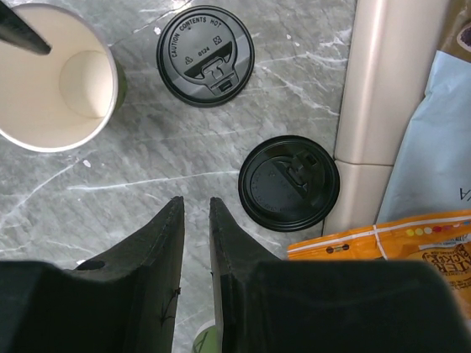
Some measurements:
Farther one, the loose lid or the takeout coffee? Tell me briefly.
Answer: The loose lid is the farther one.
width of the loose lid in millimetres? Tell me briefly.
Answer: 88 mm
